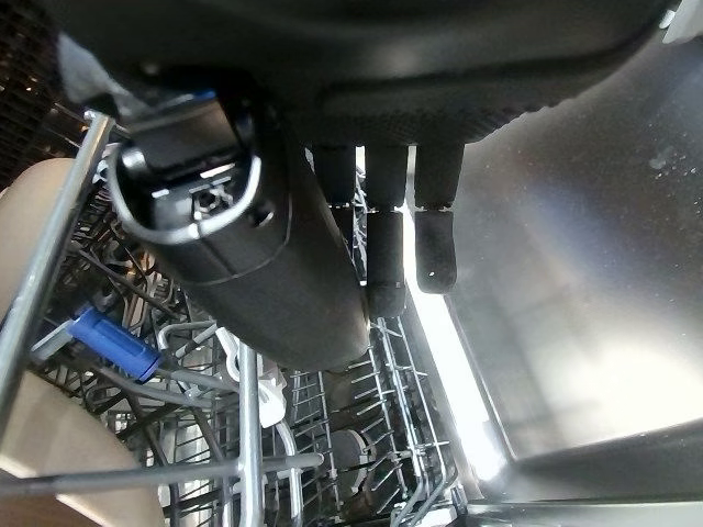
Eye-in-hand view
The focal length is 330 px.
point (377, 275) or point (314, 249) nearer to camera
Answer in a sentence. Point (314, 249) is closer.
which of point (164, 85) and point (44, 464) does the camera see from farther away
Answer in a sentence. My answer is point (44, 464).
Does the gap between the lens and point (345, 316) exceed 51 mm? yes
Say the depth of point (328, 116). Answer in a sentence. That's 57 mm.
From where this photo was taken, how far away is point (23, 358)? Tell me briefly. 107 mm or so.
